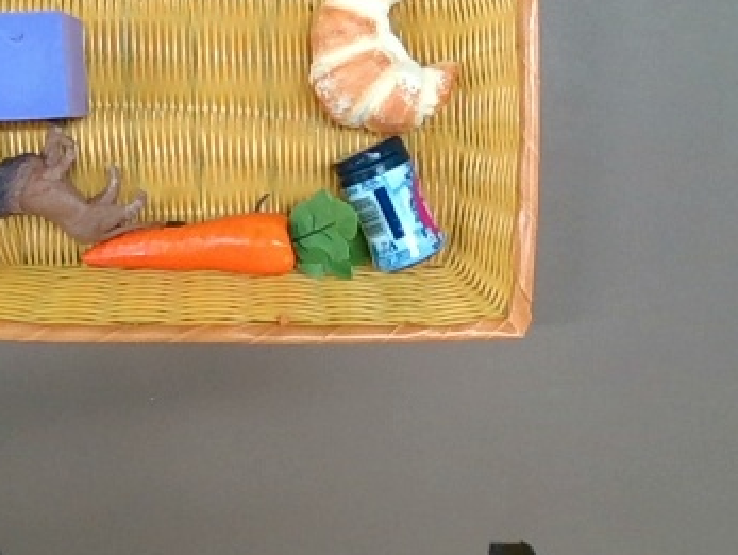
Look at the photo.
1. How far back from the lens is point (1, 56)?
roughly 46.4 cm
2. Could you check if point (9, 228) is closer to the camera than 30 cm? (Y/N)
N
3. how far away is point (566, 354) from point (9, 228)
roughly 39.4 cm
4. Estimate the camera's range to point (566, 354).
roughly 59.1 cm
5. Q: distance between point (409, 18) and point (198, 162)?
roughly 16.7 cm
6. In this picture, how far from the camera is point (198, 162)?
roughly 54.5 cm
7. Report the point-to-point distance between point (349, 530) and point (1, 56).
roughly 39.8 cm
